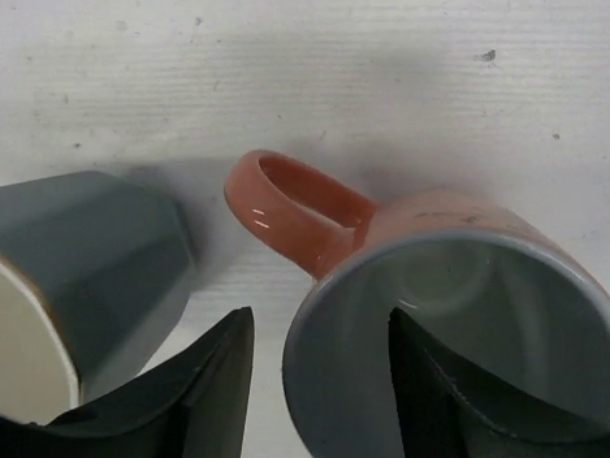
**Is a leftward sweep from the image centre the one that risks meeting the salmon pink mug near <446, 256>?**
no

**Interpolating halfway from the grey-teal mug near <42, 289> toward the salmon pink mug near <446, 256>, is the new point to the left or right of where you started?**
right

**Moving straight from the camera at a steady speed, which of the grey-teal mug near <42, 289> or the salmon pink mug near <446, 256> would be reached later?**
the salmon pink mug

